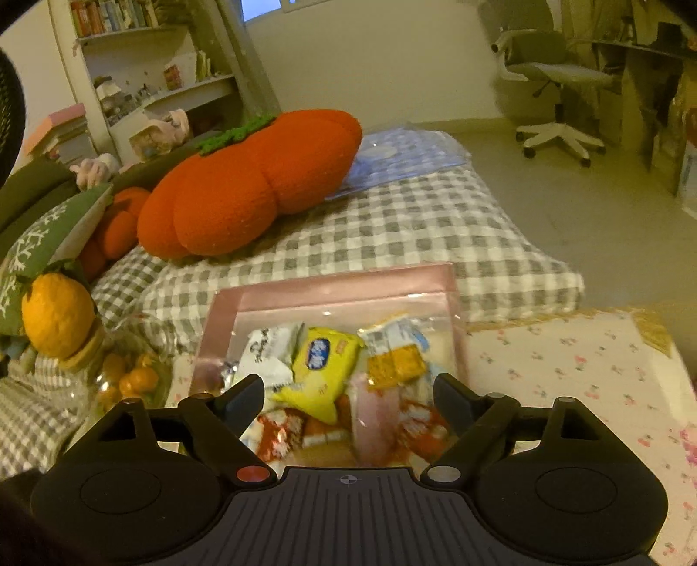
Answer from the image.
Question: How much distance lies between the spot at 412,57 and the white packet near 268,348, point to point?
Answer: 200.6cm

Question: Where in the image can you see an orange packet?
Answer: 394,364

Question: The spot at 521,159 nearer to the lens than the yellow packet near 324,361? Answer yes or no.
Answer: No

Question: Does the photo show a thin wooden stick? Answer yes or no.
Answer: No

